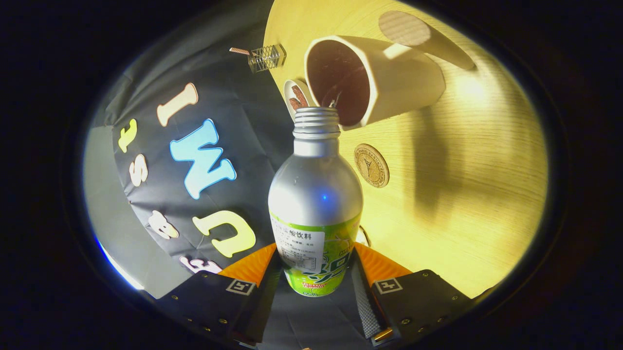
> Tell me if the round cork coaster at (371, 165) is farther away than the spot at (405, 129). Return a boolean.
true
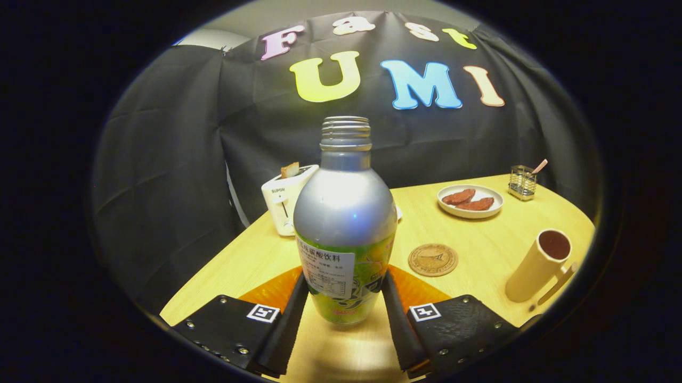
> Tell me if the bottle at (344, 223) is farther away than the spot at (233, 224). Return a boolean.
false
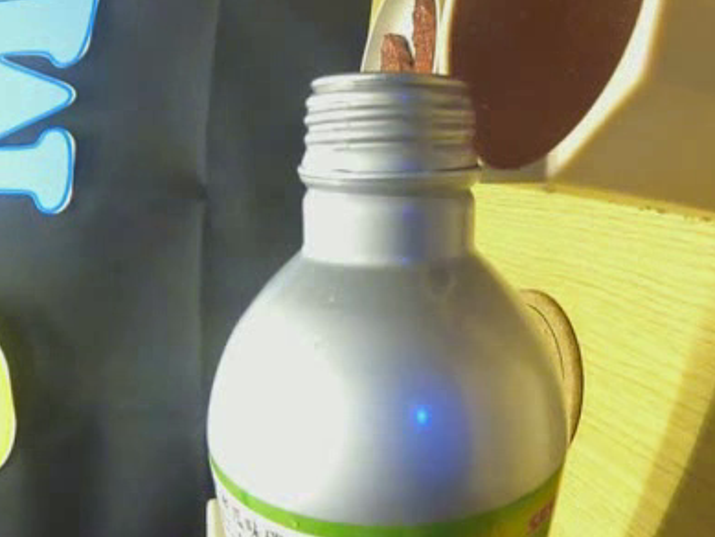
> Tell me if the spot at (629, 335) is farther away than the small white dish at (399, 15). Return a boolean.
false
